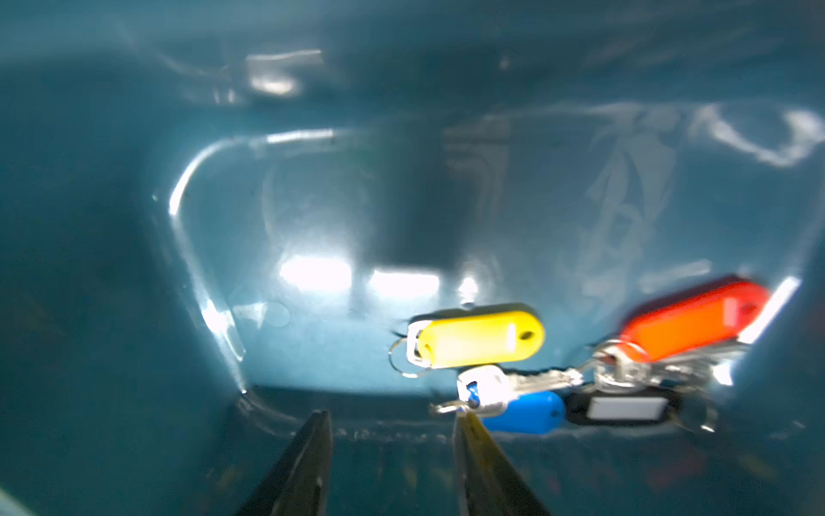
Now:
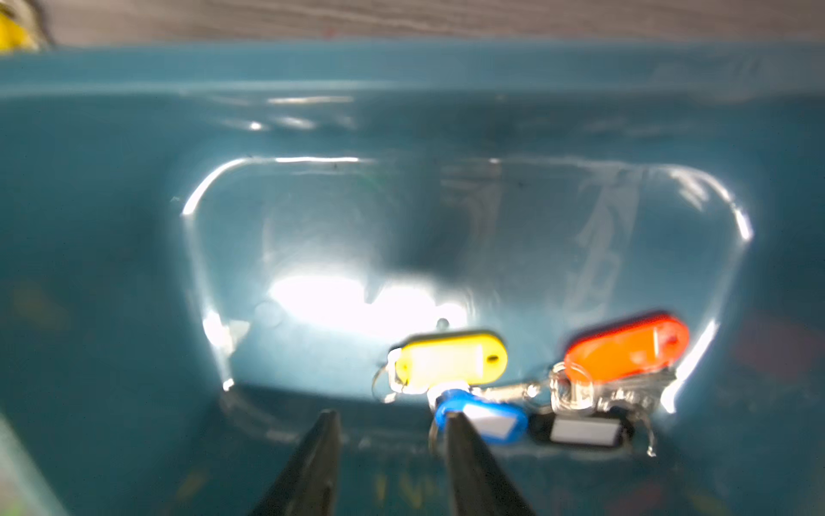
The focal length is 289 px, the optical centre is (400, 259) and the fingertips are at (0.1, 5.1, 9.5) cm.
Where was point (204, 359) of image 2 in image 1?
[214, 365]
